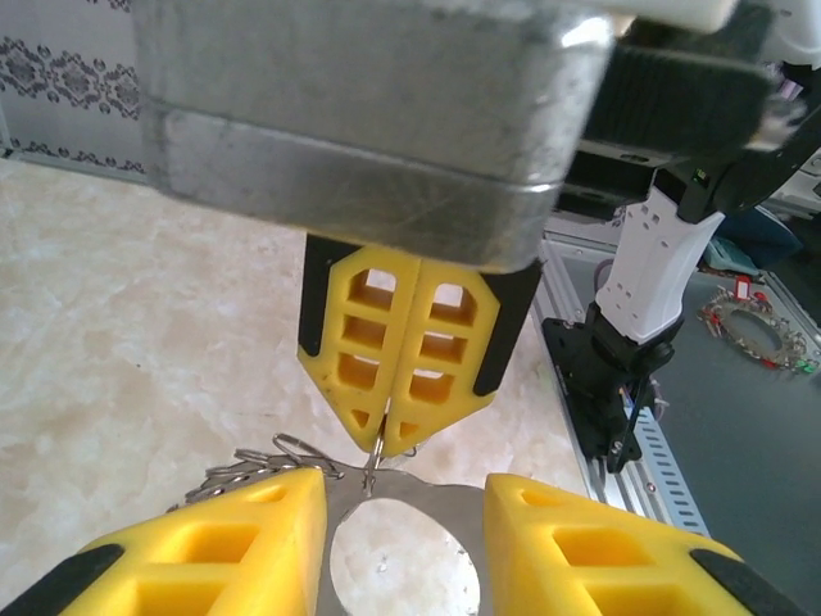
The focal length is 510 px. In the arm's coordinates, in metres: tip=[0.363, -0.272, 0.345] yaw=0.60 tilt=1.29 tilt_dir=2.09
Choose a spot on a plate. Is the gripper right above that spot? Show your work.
Plate: pixel (443, 493)
Where the gripper would land: (406, 496)
Offset right in the image ≈ 0.027 m
Offset up in the image ≈ 0.032 m
Image right, in the arm's axes = (cos(yaw), sin(yaw)) = (cos(0.60), sin(0.60)) = (0.825, 0.565)
Image up, in the arm's axes = (-sin(yaw), cos(yaw)) = (-0.565, 0.825)
Move = offset right · image right + offset up · image up = 0.027 · (0.825, 0.565) + 0.032 · (-0.565, 0.825) = (0.004, 0.042) m
Goal = tip + move = (0.363, -0.272) + (0.004, 0.042) = (0.367, -0.230) m
Length of the move = √(0.004² + 0.042²) = 0.042 m
Lined up (within 0.02 m)? 0.042 ≥ 0.02, so no
